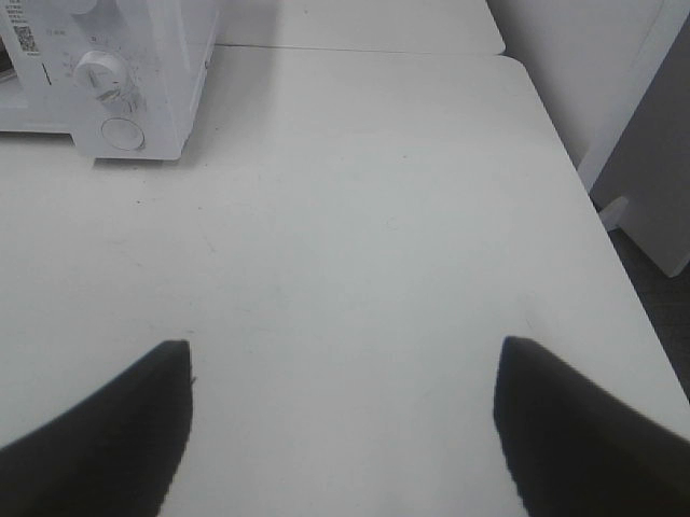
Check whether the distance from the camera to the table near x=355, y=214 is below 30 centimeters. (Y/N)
N

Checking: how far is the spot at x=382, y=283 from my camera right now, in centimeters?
~45.0 centimeters

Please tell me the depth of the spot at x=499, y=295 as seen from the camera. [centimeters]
~44.8 centimeters

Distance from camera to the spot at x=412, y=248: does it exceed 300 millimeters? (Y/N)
Y

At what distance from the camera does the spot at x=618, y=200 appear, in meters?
~1.333 meters

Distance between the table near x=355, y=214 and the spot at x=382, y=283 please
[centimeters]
~8.3 centimeters

